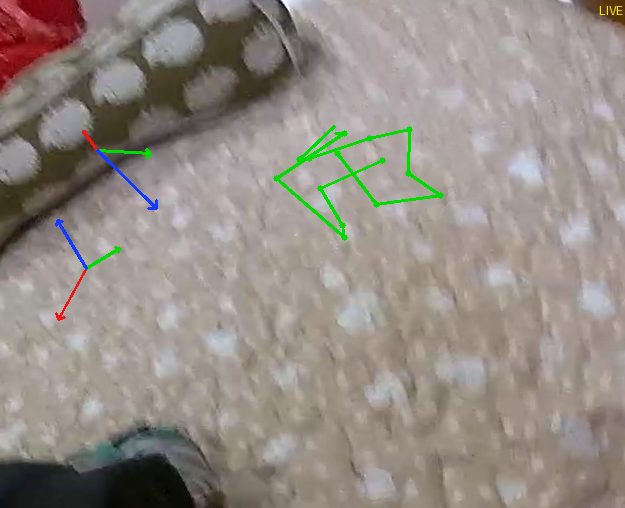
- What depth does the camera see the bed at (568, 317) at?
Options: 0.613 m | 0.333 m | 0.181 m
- 0.181 m
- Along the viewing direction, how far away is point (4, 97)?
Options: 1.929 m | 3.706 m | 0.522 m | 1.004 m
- 0.522 m
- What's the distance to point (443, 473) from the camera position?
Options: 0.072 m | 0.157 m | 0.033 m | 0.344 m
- 0.157 m
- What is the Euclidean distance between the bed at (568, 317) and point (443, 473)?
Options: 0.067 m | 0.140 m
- 0.067 m
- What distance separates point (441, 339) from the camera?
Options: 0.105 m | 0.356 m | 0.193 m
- 0.193 m
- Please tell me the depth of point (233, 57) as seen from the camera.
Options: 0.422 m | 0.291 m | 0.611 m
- 0.422 m
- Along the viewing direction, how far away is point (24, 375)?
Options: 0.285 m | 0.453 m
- 0.285 m
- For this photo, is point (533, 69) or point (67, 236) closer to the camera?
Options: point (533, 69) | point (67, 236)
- point (533, 69)
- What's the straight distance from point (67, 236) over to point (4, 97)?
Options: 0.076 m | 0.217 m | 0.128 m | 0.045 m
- 0.217 m
